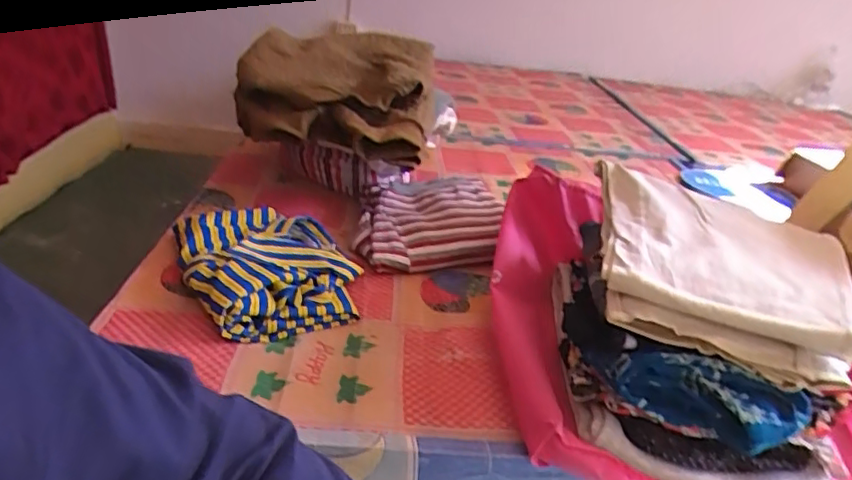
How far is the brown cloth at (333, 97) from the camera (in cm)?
96.7
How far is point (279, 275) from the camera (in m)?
0.715
